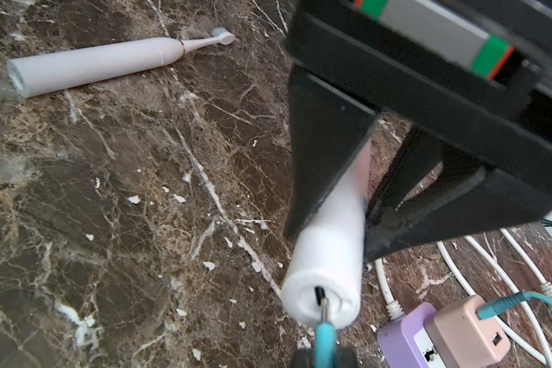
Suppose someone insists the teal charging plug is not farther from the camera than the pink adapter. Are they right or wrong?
right
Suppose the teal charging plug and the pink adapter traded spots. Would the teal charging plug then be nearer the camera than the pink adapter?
no
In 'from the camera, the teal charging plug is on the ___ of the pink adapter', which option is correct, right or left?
left
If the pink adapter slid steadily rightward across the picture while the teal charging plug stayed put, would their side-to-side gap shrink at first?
no
